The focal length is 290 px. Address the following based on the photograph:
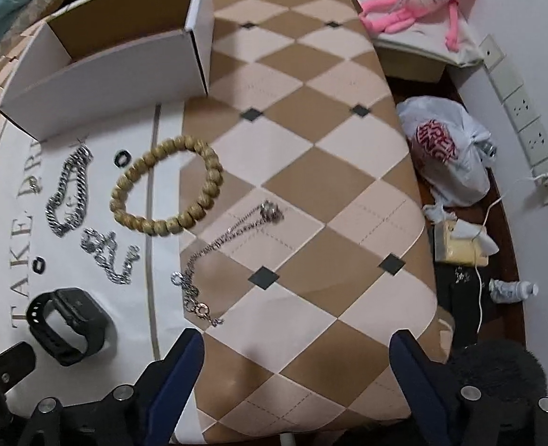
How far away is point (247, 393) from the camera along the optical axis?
0.514ft

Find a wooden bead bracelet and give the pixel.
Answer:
(166, 184)

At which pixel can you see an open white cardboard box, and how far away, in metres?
(109, 57), 0.149 metres

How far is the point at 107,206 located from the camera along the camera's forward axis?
0.621 ft

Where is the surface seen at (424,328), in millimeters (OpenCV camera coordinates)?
(100, 69, 167)

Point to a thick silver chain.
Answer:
(69, 191)

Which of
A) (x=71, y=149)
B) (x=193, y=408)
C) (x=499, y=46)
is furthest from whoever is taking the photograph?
(x=499, y=46)

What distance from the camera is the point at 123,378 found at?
157 millimetres

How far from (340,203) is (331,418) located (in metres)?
0.141

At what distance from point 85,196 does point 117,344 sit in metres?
0.112

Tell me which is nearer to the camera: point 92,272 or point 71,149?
point 92,272

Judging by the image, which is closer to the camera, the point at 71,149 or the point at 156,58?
the point at 156,58

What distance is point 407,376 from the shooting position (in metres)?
0.083

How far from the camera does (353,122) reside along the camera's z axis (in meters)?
0.207

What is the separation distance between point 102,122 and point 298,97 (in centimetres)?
16.6

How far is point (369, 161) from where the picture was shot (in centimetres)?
19.7

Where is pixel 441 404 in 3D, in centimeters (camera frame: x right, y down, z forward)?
(4.6, 4.9, 5.9)

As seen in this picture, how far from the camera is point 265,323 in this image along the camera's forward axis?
169 millimetres

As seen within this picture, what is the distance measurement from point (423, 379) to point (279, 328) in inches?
4.21

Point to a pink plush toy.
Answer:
(421,5)

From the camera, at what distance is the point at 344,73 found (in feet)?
0.725

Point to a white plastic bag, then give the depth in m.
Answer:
[445,157], 0.517 m

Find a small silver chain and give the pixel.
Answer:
(109, 256)
